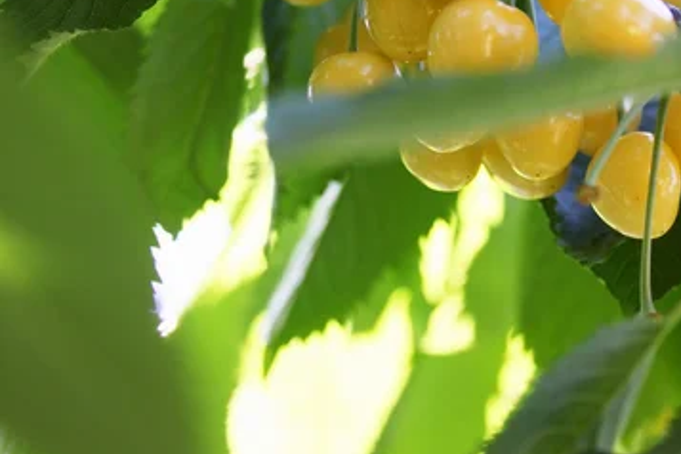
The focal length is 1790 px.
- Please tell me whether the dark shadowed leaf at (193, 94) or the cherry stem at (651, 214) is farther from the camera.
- the dark shadowed leaf
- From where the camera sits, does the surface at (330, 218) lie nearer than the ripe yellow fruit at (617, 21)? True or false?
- false
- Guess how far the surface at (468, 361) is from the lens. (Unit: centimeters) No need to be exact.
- 49 cm, roughly.
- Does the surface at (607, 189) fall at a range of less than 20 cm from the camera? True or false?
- false
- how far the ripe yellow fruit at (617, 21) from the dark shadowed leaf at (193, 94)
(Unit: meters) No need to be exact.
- Around 0.16 m.
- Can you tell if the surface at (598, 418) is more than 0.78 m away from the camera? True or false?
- false
